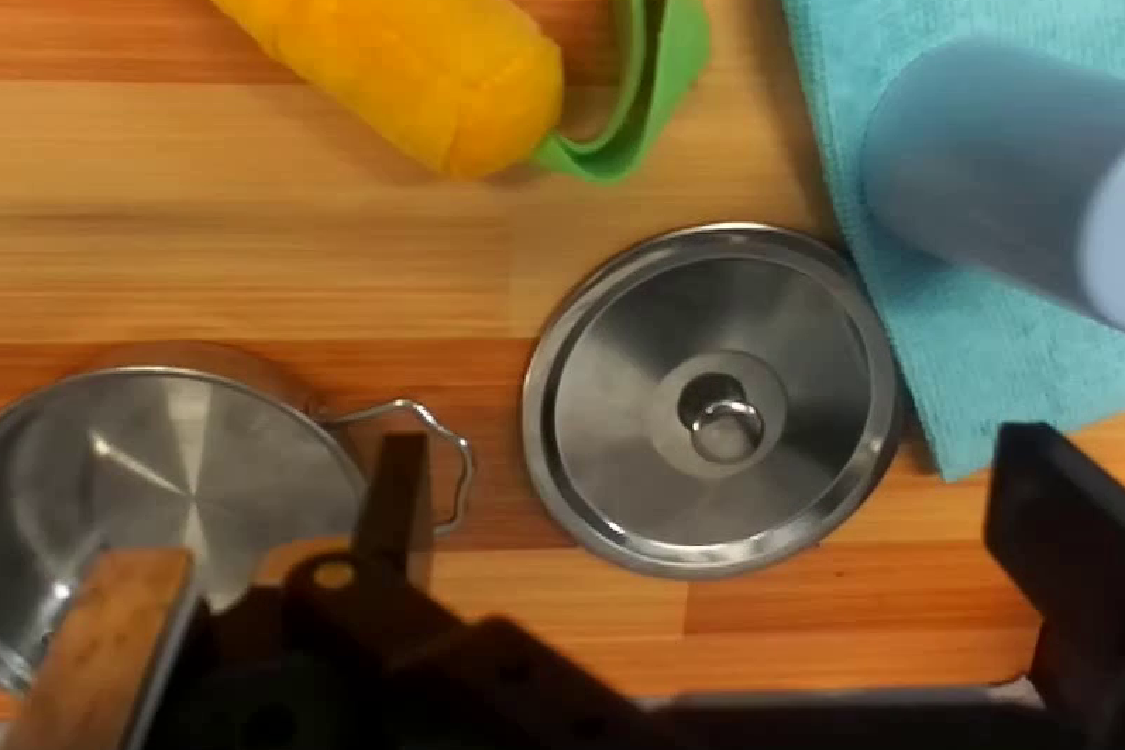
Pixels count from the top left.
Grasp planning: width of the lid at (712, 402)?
I'd estimate 9.2 cm.
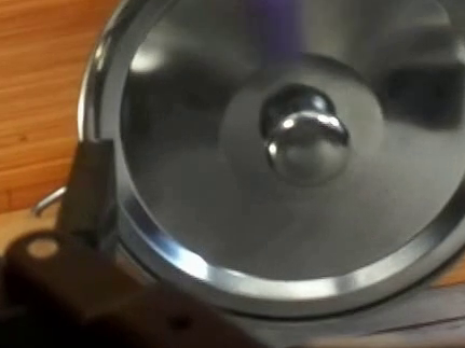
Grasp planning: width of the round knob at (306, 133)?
I'd estimate 1.9 cm.
